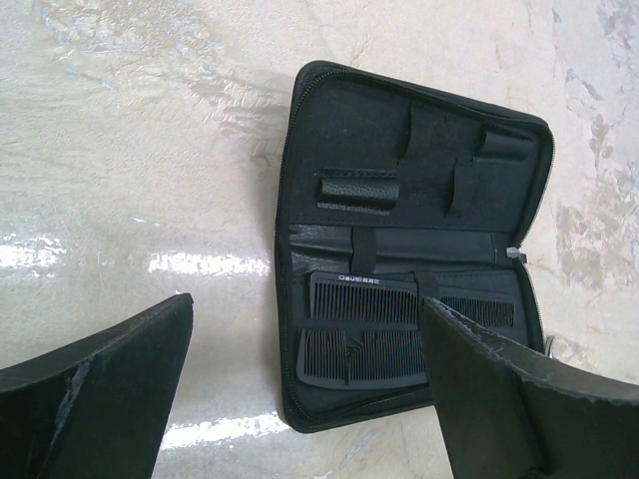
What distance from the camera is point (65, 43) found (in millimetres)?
199

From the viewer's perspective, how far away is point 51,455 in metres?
0.07

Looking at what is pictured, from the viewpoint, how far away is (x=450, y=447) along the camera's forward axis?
0.11 metres

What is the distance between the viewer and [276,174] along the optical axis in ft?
0.80

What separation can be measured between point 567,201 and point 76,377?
0.43 meters

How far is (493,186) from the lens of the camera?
0.29 metres

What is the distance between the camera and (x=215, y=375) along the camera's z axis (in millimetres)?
207

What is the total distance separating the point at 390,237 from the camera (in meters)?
0.26

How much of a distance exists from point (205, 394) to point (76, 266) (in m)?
0.09

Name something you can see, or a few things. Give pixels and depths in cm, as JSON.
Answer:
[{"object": "case", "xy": [398, 130], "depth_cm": 23.9}]

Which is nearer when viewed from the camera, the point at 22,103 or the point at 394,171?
the point at 22,103

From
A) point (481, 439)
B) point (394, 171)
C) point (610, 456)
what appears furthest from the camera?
point (394, 171)

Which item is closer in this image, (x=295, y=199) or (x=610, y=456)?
(x=610, y=456)

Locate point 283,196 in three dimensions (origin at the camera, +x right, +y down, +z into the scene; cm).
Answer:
(-2.4, -2.6, 22.1)

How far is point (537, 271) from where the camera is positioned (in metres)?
0.34

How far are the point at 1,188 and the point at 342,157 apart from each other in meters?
0.17

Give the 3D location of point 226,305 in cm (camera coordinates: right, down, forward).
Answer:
(-5.5, 3.5, 21.5)

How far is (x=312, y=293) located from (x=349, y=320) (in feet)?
0.10
